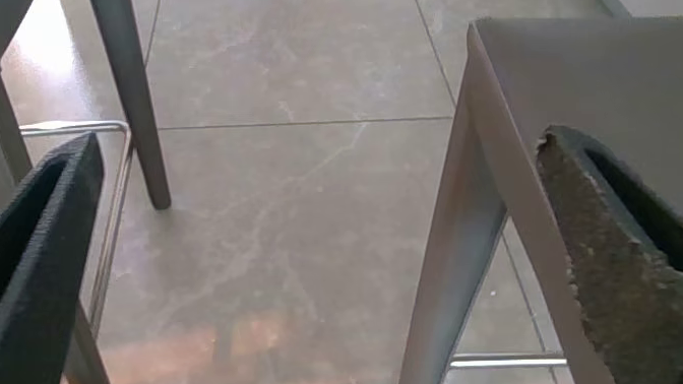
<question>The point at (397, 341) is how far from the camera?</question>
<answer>Approximately 86.3 cm.</answer>
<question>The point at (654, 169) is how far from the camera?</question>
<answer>Approximately 29.5 cm.</answer>
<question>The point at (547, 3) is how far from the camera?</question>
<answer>Approximately 148.7 cm.</answer>
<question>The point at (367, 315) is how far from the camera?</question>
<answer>Approximately 89.0 cm.</answer>
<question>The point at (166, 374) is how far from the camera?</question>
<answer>Approximately 81.9 cm.</answer>
